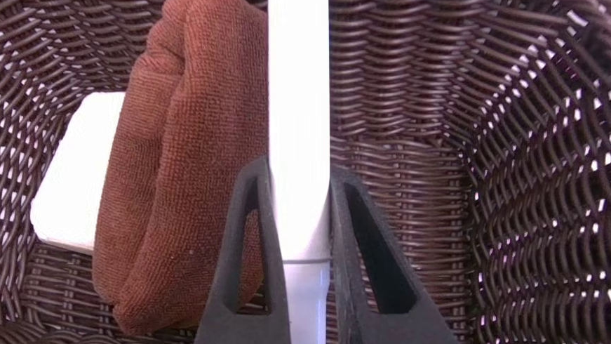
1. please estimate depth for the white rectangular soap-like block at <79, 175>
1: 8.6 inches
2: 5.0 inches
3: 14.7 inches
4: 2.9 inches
1
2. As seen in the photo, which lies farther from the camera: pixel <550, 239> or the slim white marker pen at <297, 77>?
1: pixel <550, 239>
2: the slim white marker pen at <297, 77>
1
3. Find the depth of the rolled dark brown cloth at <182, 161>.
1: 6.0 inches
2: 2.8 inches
1
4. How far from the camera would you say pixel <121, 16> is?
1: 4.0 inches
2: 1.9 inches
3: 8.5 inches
3
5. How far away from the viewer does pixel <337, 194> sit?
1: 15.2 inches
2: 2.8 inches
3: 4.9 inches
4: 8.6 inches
3
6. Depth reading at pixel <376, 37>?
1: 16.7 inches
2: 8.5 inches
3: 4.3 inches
2
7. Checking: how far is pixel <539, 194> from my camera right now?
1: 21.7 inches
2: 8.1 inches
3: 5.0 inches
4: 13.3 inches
2
